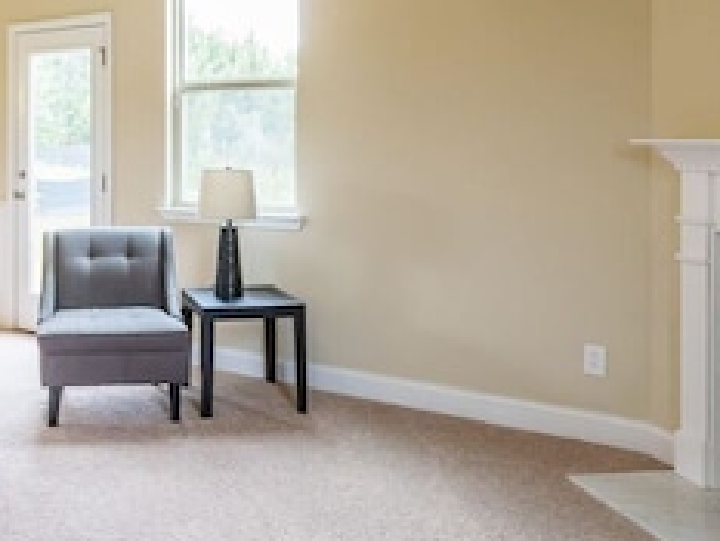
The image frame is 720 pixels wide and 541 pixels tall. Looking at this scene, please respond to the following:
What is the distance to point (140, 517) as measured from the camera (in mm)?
3095

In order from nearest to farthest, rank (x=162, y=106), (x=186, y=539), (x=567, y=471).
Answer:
1. (x=186, y=539)
2. (x=567, y=471)
3. (x=162, y=106)

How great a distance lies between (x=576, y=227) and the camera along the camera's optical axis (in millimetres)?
4112

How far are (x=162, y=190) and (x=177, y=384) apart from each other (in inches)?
56.7

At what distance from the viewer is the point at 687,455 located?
12.5 feet

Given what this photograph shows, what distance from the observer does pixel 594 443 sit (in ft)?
13.7

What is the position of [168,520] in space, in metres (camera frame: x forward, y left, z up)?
(3.10, 0.67, -0.84)

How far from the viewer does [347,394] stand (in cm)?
467

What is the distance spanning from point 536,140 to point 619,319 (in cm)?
81

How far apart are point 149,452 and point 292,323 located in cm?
123

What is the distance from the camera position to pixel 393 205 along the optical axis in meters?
4.45

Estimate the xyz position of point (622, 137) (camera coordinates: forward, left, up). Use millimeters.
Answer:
(3985, -1054, 579)

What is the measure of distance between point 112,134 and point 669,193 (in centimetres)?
300

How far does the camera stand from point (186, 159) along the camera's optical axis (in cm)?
500

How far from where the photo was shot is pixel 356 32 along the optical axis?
4.40m

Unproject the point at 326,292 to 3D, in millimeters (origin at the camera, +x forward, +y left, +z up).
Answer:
(4653, 199, -96)

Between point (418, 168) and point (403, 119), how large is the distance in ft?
0.81

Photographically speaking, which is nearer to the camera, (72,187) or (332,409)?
(332,409)

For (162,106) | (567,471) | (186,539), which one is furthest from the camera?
(162,106)

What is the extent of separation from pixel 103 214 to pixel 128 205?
23cm

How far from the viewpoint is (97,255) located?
4347 millimetres

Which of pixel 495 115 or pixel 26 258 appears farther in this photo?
pixel 26 258
